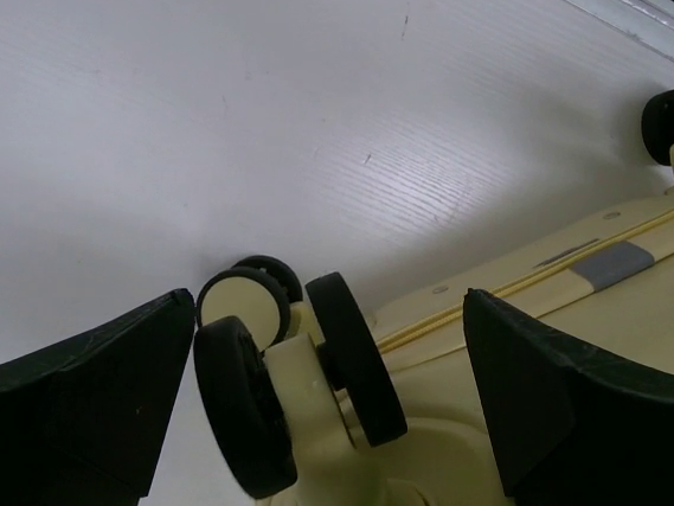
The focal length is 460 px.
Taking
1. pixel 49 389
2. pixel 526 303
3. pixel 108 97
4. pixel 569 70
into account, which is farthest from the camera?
pixel 569 70

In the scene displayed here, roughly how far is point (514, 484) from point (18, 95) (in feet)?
1.092

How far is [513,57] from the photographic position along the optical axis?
323 mm

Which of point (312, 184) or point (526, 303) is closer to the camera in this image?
point (526, 303)

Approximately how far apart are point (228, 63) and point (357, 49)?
3.37 inches

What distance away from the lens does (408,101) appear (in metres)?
0.316

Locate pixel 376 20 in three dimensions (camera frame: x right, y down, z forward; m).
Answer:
(0.026, -0.156, 0.308)

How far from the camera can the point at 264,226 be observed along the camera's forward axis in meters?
0.312

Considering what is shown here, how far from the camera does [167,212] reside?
11.93 inches

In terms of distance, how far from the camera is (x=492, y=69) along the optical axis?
32.1 centimetres

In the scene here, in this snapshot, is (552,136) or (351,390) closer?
(351,390)

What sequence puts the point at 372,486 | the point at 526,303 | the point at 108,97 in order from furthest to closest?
the point at 108,97
the point at 526,303
the point at 372,486

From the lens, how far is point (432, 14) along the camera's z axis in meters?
0.312

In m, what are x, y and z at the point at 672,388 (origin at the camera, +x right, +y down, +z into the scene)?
(0.050, 0.020, 0.067)

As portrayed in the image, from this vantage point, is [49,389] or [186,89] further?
[186,89]

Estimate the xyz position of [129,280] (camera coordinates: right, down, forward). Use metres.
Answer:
(-0.136, 0.018, 0.305)

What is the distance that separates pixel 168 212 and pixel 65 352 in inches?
8.73

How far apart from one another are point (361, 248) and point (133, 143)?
164 millimetres

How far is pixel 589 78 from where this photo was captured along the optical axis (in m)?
0.332

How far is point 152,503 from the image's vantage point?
32.3 centimetres

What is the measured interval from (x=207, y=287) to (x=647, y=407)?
9.57 inches

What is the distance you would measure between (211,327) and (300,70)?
0.733 ft

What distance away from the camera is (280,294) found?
27.3 cm
